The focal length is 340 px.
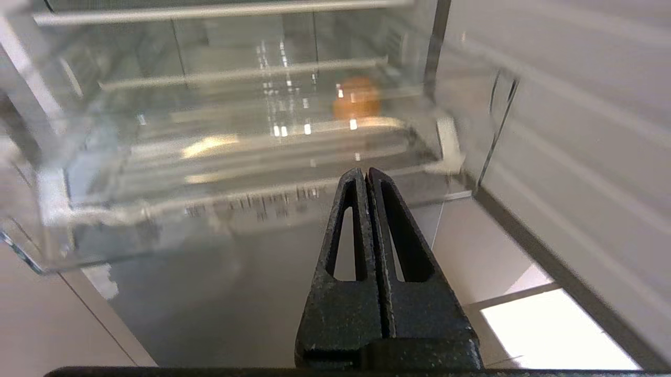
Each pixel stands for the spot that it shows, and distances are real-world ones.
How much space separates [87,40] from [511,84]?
519 mm

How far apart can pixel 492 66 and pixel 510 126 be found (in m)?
0.066

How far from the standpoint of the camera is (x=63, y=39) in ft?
1.378

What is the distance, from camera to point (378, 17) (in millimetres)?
536

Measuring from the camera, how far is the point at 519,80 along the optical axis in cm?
32.3

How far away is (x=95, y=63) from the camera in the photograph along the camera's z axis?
452 mm

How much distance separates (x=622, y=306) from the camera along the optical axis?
0.930 ft

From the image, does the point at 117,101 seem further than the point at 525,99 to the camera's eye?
Yes

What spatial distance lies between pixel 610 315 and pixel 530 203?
119 millimetres

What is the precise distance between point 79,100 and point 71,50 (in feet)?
0.211

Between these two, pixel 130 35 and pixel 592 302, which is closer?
pixel 592 302

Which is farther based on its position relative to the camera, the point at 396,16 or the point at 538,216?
the point at 396,16

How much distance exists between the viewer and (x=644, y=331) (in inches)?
10.61

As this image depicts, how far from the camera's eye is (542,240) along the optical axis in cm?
35.0

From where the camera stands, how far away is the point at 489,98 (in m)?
0.365

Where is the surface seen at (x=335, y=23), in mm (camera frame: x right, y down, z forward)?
(-4, -269, 542)

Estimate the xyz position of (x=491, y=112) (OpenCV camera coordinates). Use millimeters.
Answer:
(169, -85, 369)
